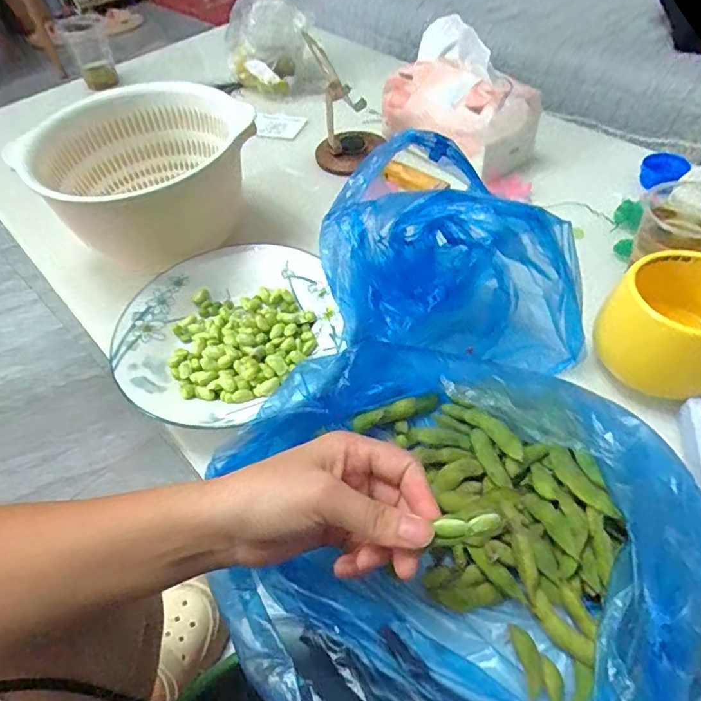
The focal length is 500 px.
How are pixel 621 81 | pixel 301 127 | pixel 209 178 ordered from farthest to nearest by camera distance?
pixel 621 81
pixel 301 127
pixel 209 178

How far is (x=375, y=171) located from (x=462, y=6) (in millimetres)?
860

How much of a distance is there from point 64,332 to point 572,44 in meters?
1.075

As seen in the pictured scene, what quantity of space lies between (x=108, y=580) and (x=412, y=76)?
1.864 feet

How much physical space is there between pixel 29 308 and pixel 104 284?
0.664 meters

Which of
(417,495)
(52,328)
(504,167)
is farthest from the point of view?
(52,328)

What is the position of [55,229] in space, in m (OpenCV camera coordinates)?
(-0.262, -0.107, 0.443)

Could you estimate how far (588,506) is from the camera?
300 mm

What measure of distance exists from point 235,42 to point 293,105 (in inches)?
5.79

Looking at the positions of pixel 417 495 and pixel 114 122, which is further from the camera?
pixel 114 122

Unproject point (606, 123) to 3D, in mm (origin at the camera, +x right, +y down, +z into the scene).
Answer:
(429, -381, 865)

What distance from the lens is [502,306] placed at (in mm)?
432

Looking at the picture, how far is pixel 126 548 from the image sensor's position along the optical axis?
0.252 meters

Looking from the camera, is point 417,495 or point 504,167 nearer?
point 417,495

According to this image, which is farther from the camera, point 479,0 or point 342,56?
point 479,0

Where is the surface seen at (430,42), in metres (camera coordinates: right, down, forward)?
(0.086, -0.334, 0.557)

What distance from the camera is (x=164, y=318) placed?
434 millimetres

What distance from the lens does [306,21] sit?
2.290 feet

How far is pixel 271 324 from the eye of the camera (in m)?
0.420

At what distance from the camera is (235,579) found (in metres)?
0.278

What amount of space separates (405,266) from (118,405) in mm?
683

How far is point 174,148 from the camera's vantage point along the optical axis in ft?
1.731

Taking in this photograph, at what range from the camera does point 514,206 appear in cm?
33.3
